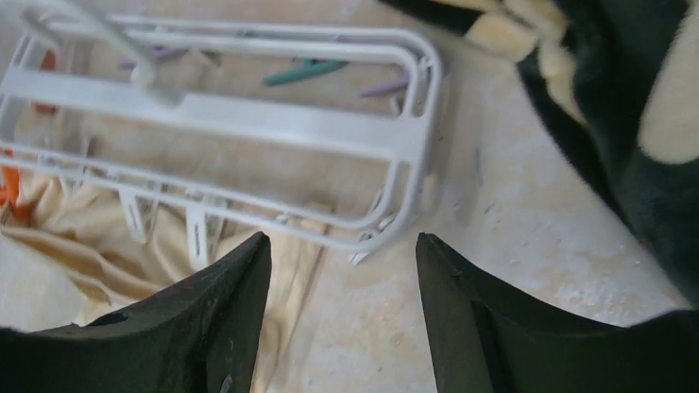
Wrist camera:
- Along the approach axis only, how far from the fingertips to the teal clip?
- 16.2 centimetres
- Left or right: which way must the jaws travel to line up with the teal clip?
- Left
